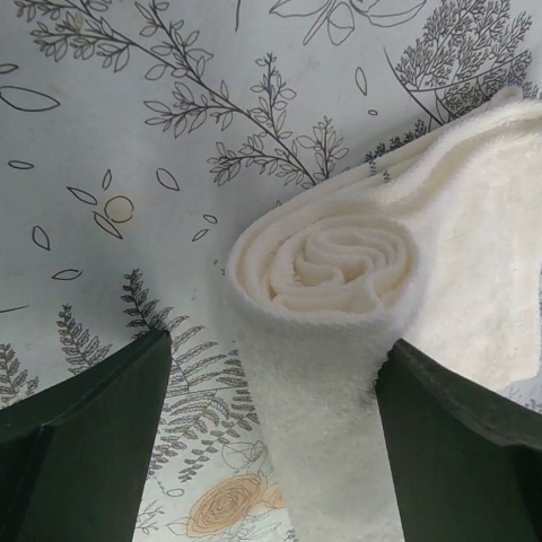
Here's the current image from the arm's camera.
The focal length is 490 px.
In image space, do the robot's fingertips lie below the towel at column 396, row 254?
Yes.

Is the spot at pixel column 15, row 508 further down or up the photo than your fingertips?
Down.

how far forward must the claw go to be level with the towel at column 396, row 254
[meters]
0.015m.

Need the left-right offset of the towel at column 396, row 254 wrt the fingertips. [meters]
Right: 0.037m.

